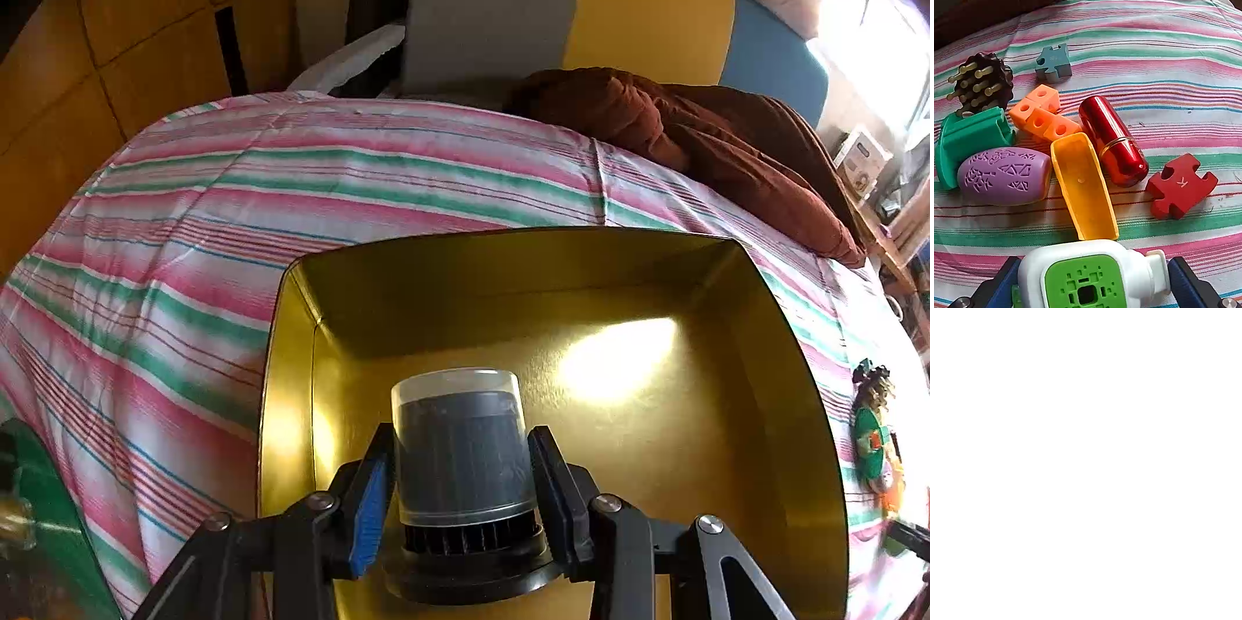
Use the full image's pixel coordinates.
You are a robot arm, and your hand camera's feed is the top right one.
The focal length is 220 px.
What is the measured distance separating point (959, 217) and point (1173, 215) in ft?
0.530

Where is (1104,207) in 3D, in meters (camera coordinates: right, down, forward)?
(0.009, 0.030, 0.119)

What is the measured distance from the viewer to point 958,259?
5.09 inches

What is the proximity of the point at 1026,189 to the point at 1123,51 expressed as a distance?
0.591 ft

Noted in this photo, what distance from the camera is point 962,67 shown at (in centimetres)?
15.5

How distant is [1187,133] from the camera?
0.527ft

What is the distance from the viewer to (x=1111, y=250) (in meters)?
0.086

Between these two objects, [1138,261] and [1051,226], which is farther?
[1051,226]

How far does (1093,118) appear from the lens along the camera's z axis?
15.1 centimetres

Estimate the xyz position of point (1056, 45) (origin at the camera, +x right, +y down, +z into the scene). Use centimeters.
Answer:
(-3.8, -13.5, 23.8)

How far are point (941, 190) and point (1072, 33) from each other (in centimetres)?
23.1

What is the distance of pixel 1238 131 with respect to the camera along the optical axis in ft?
0.516

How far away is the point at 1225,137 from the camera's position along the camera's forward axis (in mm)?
156

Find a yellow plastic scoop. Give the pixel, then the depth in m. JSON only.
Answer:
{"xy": [1086, 186], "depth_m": 0.128}

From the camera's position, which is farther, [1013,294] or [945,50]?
[945,50]

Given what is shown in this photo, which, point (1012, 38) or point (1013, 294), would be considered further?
point (1012, 38)

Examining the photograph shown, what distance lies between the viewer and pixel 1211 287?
0.069 meters

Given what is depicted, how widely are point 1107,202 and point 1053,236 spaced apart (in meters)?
0.046
